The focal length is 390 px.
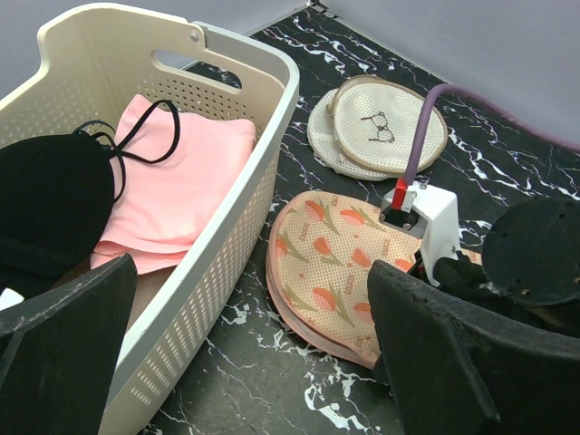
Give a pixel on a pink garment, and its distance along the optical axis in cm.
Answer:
[190,172], 34.9 cm

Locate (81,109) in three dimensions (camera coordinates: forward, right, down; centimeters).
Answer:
(43.2, -24.1, -12.5)

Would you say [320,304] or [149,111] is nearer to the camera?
[149,111]

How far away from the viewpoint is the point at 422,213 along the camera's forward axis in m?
0.284

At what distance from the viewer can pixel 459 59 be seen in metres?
0.695

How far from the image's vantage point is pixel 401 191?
0.295m

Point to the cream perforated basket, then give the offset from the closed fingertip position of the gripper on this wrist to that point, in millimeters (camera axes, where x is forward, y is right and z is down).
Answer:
[227,227], offset (120, -28, -14)

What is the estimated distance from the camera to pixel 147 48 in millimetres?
415

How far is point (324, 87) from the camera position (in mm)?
645

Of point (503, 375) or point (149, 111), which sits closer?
point (503, 375)

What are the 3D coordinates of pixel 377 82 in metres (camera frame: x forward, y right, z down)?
(0.597, 0.129, -0.200)

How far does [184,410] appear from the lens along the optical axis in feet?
1.187

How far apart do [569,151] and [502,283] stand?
0.513m

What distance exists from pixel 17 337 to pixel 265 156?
24.0 centimetres

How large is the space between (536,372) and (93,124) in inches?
19.49

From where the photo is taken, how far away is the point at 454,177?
1.837ft

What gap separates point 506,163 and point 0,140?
24.78 inches

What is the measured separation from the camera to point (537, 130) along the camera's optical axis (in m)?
0.619

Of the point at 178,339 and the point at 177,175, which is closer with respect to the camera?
the point at 178,339
